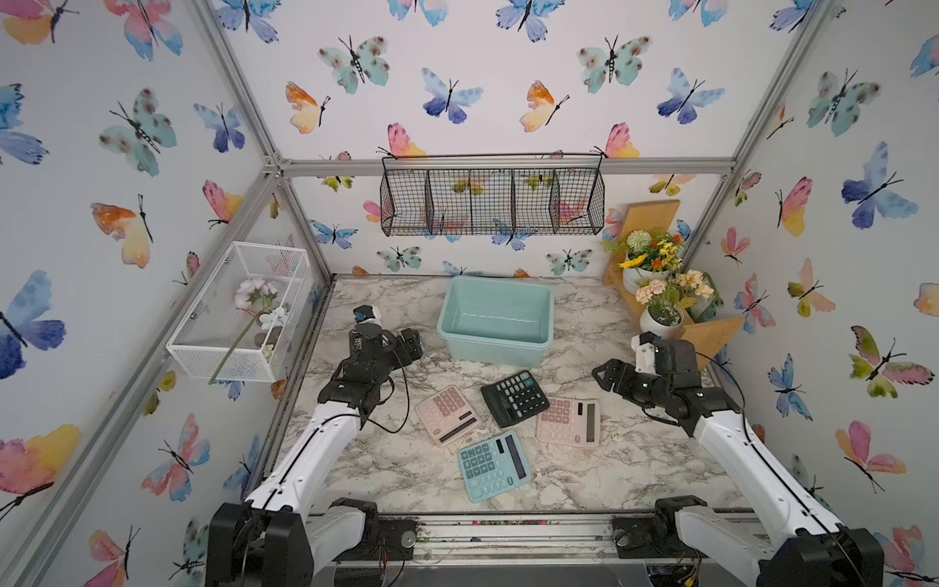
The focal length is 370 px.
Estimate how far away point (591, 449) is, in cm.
87.8
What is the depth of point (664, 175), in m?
1.01
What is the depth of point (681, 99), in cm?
86.0
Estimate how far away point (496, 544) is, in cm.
75.0
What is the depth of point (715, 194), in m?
1.02
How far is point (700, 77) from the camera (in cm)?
82.4
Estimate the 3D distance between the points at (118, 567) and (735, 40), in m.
1.45
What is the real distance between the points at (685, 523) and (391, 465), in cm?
59.8
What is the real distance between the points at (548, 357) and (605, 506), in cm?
38.6
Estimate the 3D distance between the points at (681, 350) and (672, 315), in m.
0.36
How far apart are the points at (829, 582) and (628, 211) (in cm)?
83.3
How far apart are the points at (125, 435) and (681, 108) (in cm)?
122.4
